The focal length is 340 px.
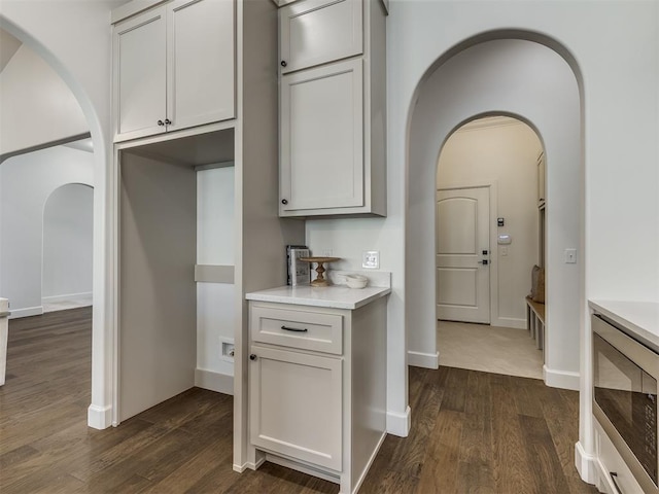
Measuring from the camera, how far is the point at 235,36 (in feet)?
5.75

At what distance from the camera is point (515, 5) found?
5.99ft

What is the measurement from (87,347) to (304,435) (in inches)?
132

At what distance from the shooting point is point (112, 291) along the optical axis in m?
2.15

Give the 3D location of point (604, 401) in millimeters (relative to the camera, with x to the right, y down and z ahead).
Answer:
(1209, 680, 1474)

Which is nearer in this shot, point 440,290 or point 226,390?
point 226,390

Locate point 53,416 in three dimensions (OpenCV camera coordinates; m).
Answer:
(-1.86, 1.14, 2.26)

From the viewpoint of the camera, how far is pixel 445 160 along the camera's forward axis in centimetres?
504

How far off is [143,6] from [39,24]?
557 mm

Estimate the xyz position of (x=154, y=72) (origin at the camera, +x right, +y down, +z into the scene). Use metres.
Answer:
(-1.05, -1.05, 2.03)

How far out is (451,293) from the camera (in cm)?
509

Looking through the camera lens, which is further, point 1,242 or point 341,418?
point 1,242

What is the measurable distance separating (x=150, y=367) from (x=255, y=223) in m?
1.44

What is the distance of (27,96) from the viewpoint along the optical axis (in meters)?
2.99

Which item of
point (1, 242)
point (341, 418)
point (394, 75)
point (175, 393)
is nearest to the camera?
point (341, 418)

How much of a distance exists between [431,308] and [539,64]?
2.29 metres

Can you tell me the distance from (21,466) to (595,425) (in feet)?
9.45

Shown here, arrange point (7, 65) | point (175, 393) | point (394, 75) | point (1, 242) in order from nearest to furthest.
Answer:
point (394, 75) → point (175, 393) → point (7, 65) → point (1, 242)

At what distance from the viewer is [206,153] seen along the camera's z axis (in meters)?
2.32

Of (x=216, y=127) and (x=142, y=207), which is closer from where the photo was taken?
(x=216, y=127)

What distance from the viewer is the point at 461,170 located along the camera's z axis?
196 inches

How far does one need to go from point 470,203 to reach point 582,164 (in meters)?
3.35

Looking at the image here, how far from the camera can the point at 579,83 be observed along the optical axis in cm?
175
